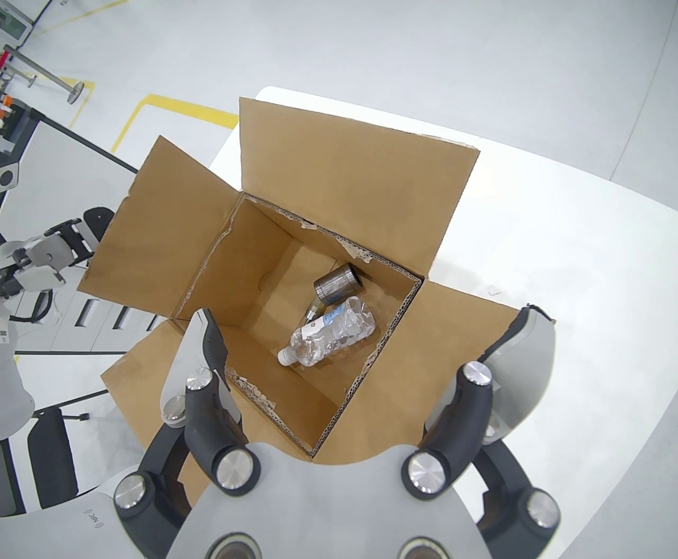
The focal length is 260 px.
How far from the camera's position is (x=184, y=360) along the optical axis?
0.097 metres

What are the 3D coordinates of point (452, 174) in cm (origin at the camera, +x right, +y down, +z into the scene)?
(10.0, -9.2, 21.0)

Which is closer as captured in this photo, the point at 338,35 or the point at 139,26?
the point at 338,35

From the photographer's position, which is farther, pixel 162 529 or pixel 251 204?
pixel 251 204

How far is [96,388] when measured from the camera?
1587 mm

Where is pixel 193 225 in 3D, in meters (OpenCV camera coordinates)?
(-0.206, -0.084, 0.364)

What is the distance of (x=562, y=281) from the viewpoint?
35.5 cm

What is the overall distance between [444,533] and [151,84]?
3.121 meters

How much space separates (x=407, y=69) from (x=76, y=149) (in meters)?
1.450

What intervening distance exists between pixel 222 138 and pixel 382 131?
1.741 m

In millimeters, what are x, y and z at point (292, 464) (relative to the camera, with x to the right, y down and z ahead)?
(-10, 44, 61)

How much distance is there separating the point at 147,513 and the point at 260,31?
2571mm

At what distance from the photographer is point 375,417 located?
0.237m

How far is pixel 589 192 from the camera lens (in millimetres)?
357

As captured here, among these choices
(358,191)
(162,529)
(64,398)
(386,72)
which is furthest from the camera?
(64,398)

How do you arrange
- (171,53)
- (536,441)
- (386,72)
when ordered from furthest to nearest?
(171,53), (386,72), (536,441)

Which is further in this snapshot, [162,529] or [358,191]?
[358,191]

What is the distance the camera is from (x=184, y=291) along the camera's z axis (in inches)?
15.65

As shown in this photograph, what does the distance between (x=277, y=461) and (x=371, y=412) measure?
0.669 feet

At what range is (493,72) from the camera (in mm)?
1073

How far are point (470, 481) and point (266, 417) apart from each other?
29.9 centimetres

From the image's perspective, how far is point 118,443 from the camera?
4.770 feet

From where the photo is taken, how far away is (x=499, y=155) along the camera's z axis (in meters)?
0.416
